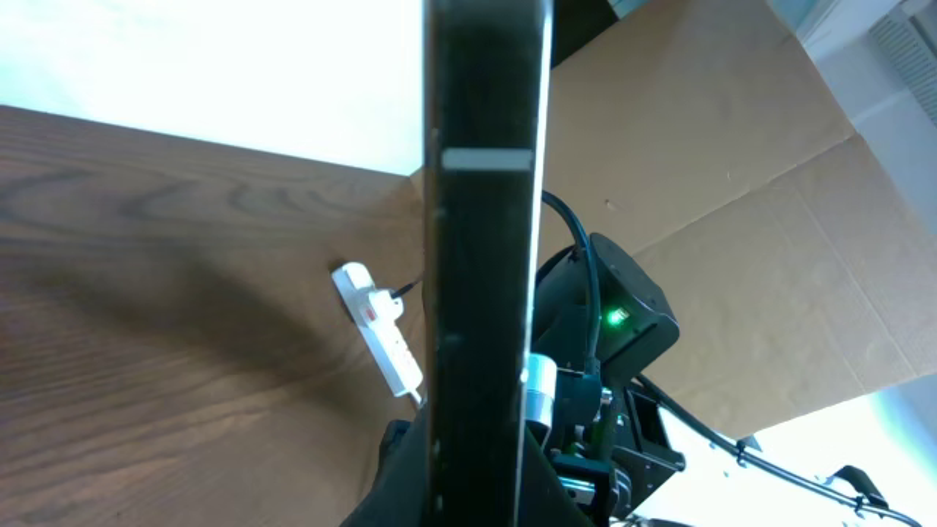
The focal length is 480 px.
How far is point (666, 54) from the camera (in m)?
0.876
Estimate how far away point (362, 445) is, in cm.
58.1
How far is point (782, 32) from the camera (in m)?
0.802
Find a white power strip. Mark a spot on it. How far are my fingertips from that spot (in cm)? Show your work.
Where the fingertips would meet: at (467, 432), depth ~ 9.5 cm
White power strip: at (375, 309), depth ~ 66.1 cm
Ahead = object depth - fingertip depth = 66.1 - 9.5 = 56.6 cm
Right of the fingertips ~ -13.3 cm
Down from the fingertips ~ 2.9 cm
Distance = sqrt(ahead**2 + right**2 + down**2) = sqrt(56.6**2 + (-13.3)**2 + 2.9**2) = 58.2 cm
